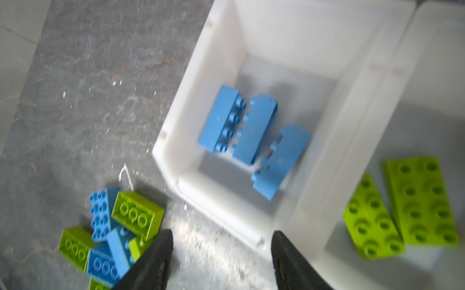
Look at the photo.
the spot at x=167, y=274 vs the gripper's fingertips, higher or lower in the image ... lower
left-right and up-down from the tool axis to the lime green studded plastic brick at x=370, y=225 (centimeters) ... 12 right, 3 down
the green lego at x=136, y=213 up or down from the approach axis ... down
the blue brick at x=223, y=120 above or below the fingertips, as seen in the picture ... above
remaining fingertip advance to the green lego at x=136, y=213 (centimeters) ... 9
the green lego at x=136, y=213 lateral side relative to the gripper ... left
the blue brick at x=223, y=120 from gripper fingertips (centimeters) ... 10
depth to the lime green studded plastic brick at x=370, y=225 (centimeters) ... 13
